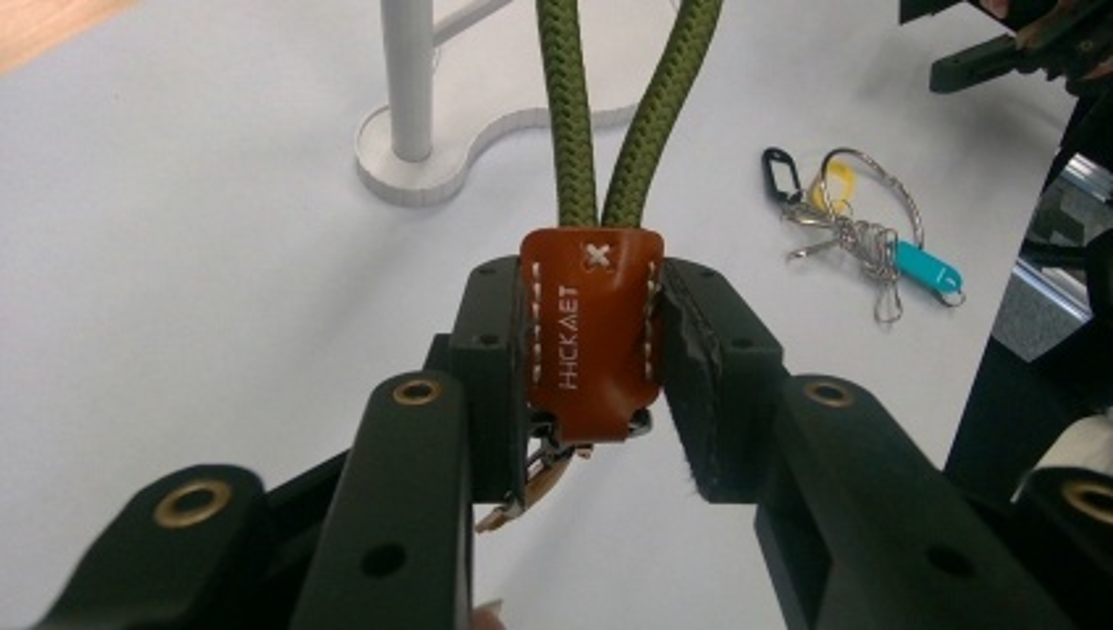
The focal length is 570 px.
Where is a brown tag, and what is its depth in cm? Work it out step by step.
Location: (589, 266)
Edges: (591, 229), (591, 442)
Apparent span = 442 - 229 = 213 px
Real span: about 4.0 cm
Depth = focal length * real span / apparent span = 570 * 4.0 / 213 = 10.7 cm
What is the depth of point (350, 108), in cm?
31.1
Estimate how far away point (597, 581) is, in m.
0.247
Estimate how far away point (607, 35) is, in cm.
35.6
